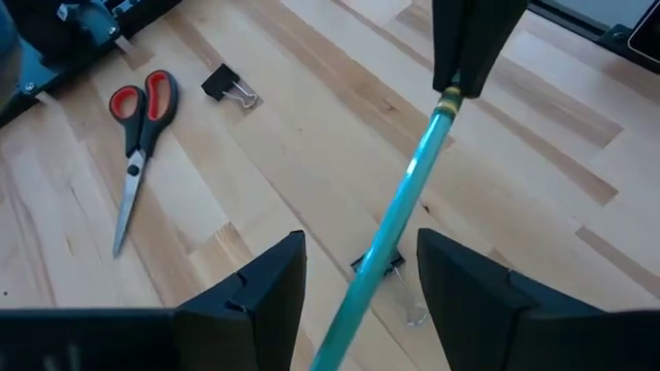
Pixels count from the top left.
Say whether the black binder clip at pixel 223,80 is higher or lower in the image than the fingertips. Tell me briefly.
In the image, the black binder clip at pixel 223,80 appears higher than the fingertips.

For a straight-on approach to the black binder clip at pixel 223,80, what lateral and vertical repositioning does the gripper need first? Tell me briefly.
11.9 centimeters left and 4.3 centimeters up in the gripper's frame.

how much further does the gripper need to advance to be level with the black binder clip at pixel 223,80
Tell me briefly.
24.9 centimeters in the pointing direction.

